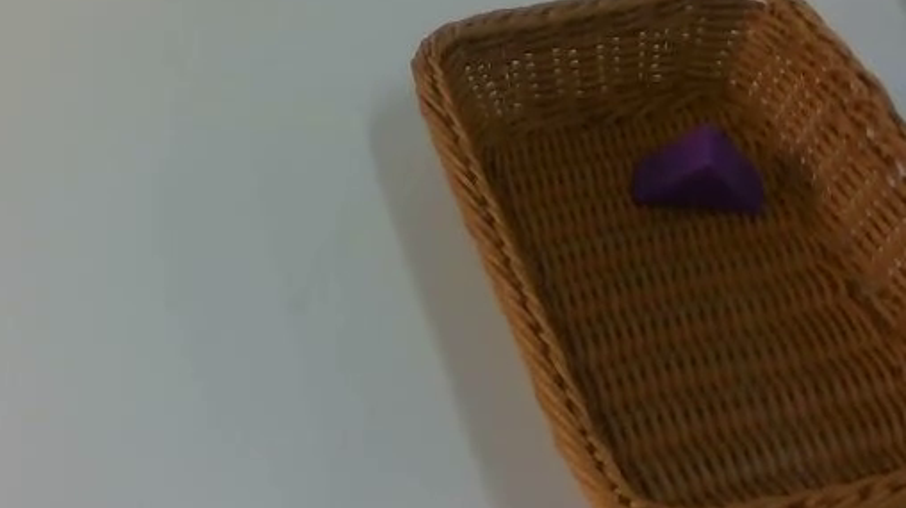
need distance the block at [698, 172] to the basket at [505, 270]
Around 12.8 cm

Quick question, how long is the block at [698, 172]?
Around 5.6 cm

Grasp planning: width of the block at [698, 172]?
Around 4.0 cm

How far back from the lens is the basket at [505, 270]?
Around 44.9 cm

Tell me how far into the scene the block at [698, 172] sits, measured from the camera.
Around 51.5 cm

